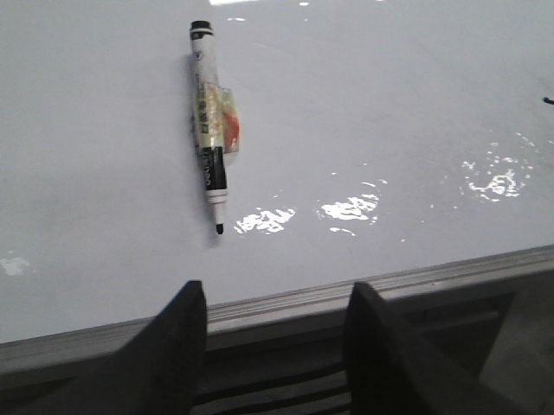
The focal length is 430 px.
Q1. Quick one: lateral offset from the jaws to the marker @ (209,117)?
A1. Left by 1.6in.

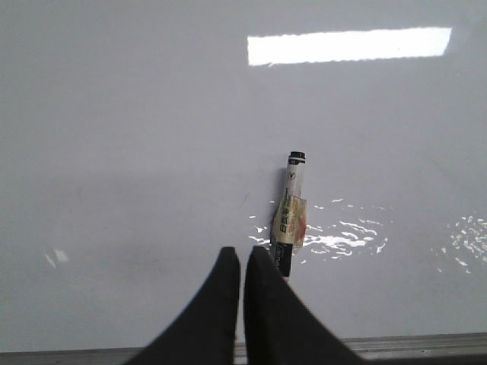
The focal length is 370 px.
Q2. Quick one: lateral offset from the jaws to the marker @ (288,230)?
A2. Right by 1.6in.

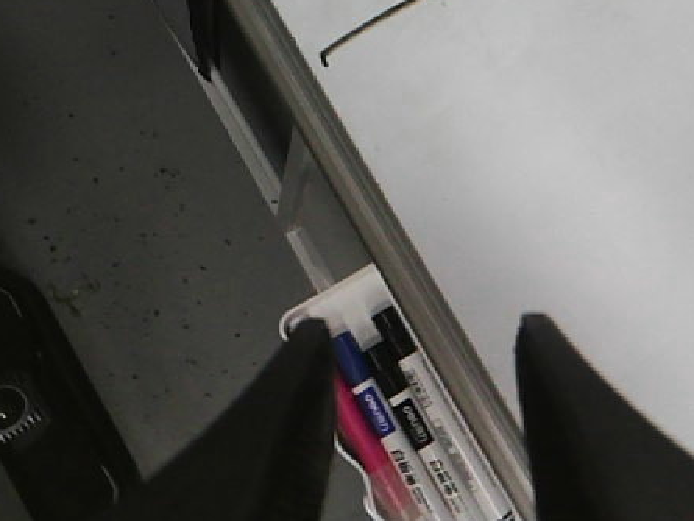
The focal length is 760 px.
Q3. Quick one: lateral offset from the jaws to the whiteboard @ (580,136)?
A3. Right by 2.1in.

